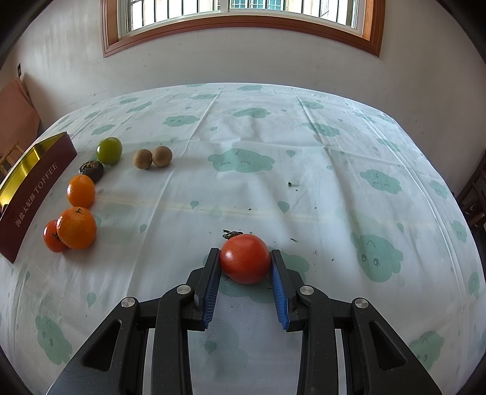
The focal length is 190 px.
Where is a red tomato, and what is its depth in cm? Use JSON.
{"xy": [245, 255], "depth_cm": 10.0}
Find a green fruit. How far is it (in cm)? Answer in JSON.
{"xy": [110, 148], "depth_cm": 17.8}
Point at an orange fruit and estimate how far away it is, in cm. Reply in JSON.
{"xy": [85, 198], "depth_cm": 13.7}
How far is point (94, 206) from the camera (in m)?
0.150
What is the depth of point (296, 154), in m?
0.207
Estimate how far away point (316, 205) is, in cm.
15.7
